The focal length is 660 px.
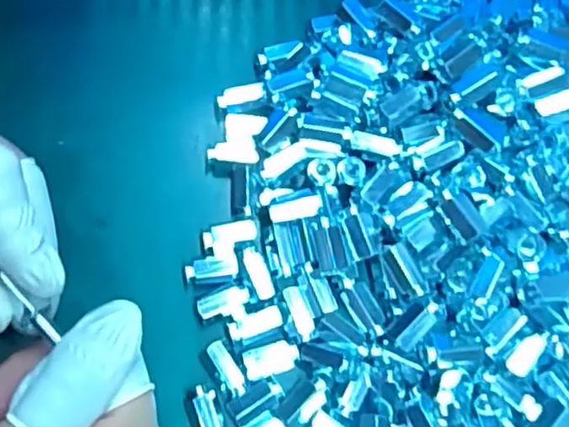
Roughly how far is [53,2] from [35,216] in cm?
14.9

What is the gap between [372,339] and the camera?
26.5 centimetres

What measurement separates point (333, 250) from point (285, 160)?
1.63 inches

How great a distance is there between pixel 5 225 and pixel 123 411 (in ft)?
0.21

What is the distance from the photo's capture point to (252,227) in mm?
268

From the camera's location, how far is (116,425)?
188mm

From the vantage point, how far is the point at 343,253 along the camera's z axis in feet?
0.89

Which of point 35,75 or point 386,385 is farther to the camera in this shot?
point 35,75

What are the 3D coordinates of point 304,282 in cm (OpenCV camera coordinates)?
(0.7, 2.7, 26.6)

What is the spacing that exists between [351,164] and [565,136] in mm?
84

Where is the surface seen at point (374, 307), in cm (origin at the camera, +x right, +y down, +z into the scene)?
(3.5, 3.7, 26.8)

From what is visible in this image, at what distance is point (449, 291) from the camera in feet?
0.87

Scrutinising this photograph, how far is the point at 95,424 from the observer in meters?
0.19

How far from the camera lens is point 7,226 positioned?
0.18 metres

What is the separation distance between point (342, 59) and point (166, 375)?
0.492 feet

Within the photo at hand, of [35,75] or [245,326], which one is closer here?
[245,326]

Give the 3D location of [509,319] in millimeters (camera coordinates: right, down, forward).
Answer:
(85, 40, 264)

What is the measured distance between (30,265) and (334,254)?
12.4 centimetres

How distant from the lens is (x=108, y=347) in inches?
7.48

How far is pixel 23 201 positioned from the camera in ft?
0.62
